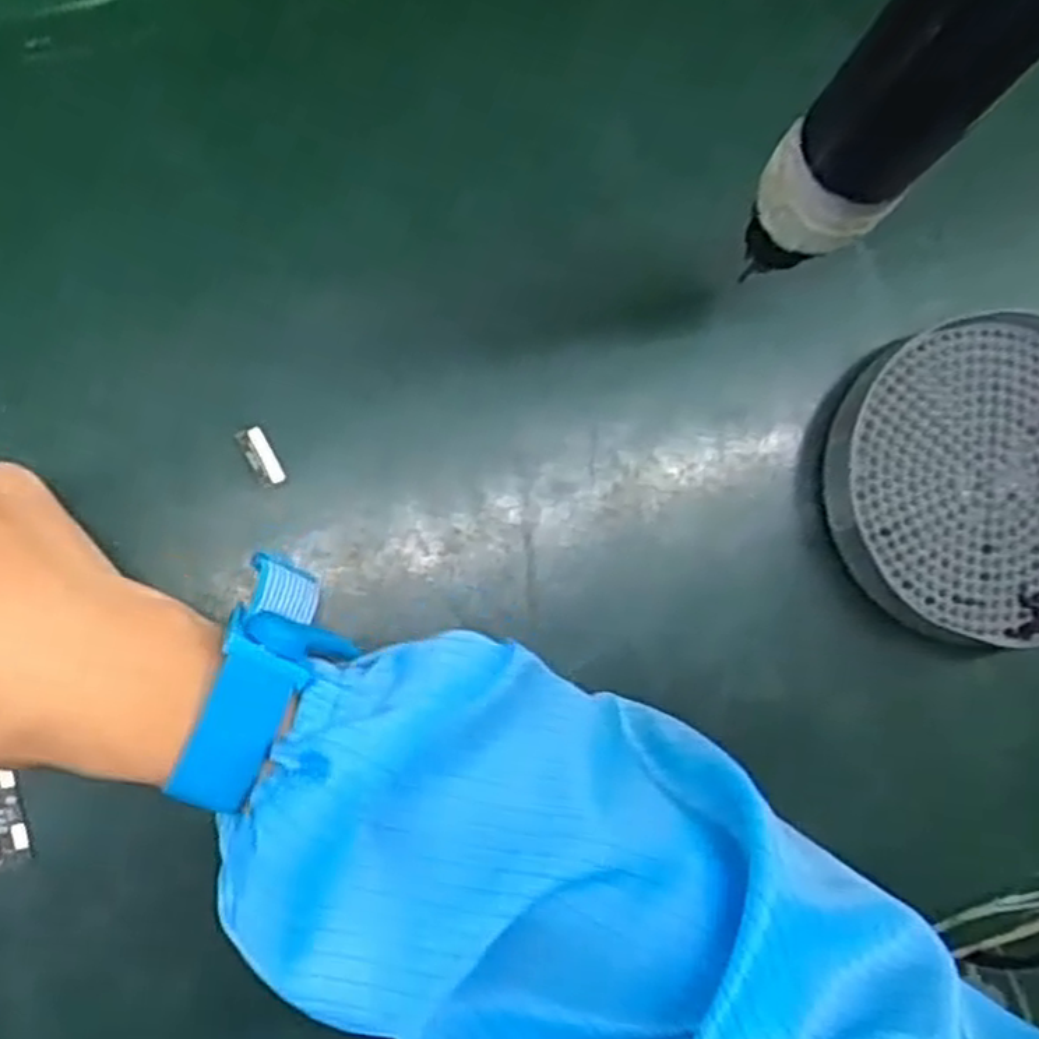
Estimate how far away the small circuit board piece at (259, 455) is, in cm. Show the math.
Endpoints: (246, 428), (277, 486)
True span: about 2.2 cm
Span in the image = sqrt((277 - 246)^2 + (486 - 428)^2) = 66 px
Focal length: about 1010 px
Distance = focal length * true span / span in the image = 1010 * 2.2 / 66 = 33.7 cm
